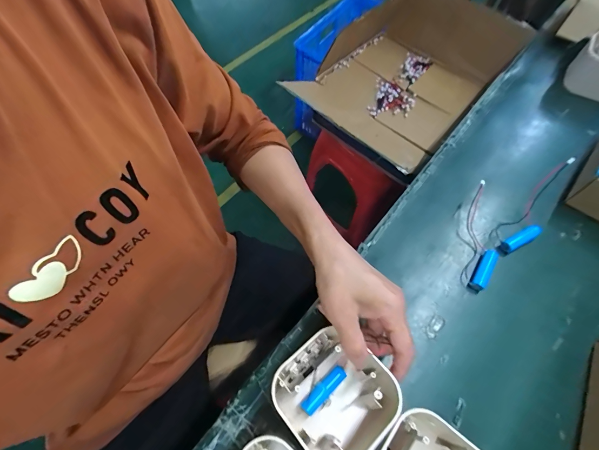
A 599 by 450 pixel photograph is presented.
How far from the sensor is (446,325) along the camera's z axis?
332 mm

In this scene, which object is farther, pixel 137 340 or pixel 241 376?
pixel 241 376

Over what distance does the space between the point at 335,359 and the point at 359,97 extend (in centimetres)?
61.0

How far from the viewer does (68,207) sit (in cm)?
18.3

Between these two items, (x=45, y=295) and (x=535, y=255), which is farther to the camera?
(x=535, y=255)

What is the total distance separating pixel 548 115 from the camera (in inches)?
19.16

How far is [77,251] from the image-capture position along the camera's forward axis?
19.3cm

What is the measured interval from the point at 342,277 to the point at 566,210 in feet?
1.11

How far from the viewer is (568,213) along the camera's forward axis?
1.280 ft

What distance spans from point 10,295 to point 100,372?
0.13m

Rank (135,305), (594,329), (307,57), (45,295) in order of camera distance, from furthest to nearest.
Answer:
(307,57) > (594,329) > (135,305) > (45,295)

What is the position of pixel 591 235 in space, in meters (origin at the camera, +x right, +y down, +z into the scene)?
(0.363, 0.013, 0.380)

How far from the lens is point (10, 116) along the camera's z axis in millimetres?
150

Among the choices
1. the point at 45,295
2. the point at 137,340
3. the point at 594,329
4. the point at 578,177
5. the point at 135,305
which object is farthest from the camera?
the point at 578,177

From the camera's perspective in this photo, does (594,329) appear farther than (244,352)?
No

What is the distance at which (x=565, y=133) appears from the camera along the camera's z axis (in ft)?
1.52

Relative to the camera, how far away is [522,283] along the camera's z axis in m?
0.35

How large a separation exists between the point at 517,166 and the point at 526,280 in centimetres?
16.9

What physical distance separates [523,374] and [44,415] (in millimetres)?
422

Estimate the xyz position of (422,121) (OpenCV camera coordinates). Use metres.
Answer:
(0.293, -0.247, 0.730)

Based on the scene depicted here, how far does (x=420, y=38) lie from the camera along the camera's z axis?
2.849 feet

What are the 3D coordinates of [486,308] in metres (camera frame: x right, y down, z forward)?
(0.209, 0.093, 0.341)

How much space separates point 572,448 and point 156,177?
0.43 meters
